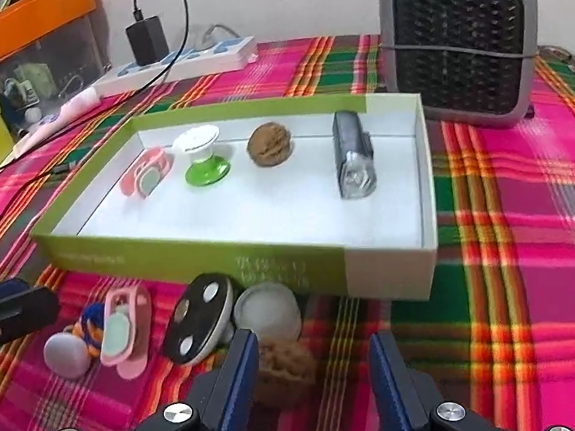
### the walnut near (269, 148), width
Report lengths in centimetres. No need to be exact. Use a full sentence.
The real width of the walnut near (269, 148) is roughly 3 centimeters.

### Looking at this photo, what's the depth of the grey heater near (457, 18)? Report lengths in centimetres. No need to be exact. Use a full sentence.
Along the camera's viewing axis, the grey heater near (457, 18) is 21 centimeters out.

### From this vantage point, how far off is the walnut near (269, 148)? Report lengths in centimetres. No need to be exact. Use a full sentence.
The photo places the walnut near (269, 148) at a depth of 24 centimeters.

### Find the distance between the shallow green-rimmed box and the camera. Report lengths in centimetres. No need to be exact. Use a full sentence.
Along the camera's viewing axis, the shallow green-rimmed box is 22 centimeters out.

